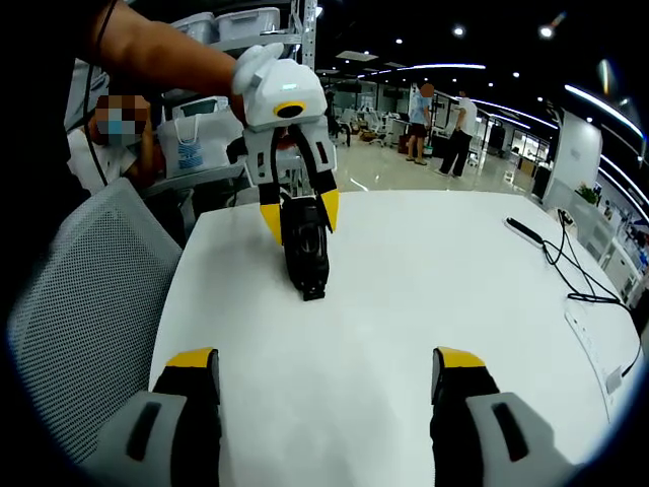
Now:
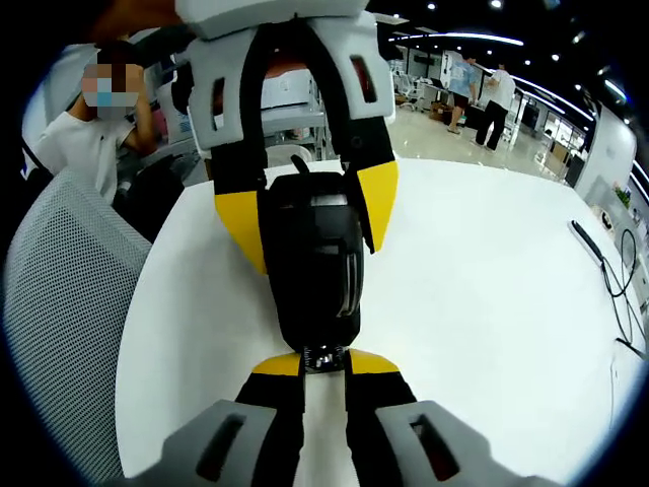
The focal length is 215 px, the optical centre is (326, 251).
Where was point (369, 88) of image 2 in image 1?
[324, 157]
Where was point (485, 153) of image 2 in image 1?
[451, 180]
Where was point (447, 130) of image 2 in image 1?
[414, 162]
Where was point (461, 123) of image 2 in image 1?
[428, 154]
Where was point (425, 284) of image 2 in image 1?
[368, 258]
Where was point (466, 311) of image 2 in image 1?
[396, 271]
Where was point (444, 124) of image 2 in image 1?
[412, 156]
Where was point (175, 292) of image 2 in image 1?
[210, 272]
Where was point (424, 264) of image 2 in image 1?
[367, 249]
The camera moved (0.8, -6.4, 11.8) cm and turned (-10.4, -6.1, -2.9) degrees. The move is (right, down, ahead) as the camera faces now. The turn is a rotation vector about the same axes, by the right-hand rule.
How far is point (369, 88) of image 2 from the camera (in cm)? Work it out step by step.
Match in image 1: (324, 157)
Lens distortion: too large to triangulate
Estimated depth ≈ 8.1 cm
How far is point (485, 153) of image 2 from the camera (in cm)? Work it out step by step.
Match in image 1: (451, 180)
Lens distortion: too large to triangulate
Estimated depth ≈ 237.3 cm
